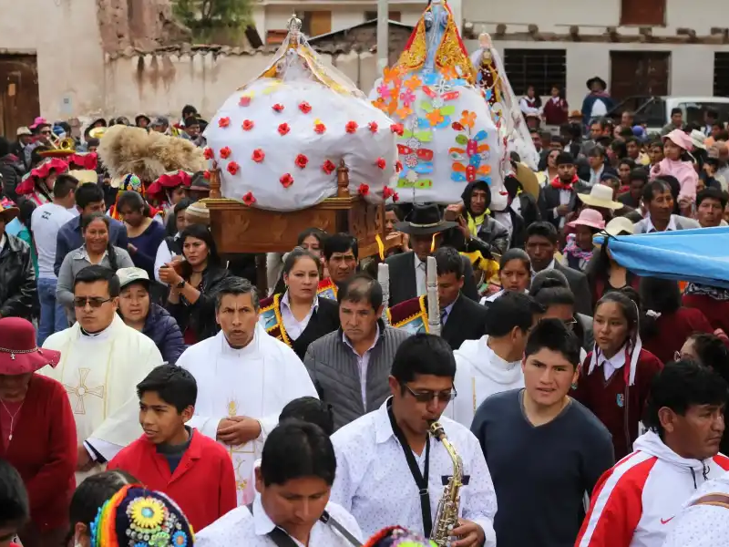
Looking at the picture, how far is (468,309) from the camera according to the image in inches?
286

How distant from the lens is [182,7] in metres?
30.5

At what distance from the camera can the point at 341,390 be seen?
6.14 meters

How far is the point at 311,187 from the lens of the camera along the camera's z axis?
881 cm

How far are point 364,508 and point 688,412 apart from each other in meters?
1.15

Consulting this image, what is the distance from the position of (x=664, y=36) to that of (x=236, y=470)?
26773 millimetres

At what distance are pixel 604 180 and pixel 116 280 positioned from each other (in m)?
8.29

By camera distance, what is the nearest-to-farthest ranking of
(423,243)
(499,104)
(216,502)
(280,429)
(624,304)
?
(280,429) → (216,502) → (624,304) → (423,243) → (499,104)

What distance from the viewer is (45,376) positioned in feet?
19.0

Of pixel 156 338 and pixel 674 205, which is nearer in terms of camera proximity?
pixel 156 338

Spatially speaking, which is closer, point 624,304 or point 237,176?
point 624,304

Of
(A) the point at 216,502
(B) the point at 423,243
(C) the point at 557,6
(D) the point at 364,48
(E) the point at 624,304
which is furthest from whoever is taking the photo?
(C) the point at 557,6

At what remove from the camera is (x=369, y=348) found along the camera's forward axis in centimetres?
619

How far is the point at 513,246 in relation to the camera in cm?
1135

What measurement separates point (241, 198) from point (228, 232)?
26 centimetres

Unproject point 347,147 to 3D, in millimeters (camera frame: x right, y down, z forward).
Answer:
(-112, -838, 8860)

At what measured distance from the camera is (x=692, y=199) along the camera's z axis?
1282 centimetres

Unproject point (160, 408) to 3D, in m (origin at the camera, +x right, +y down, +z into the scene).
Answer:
(-0.77, 0.51, 5.05)

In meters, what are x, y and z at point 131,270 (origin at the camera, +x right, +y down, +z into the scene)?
(-1.25, -0.02, 7.18)

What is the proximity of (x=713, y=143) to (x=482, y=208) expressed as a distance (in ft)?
24.9

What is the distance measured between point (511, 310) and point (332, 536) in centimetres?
238

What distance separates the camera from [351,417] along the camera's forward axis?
19.8 feet
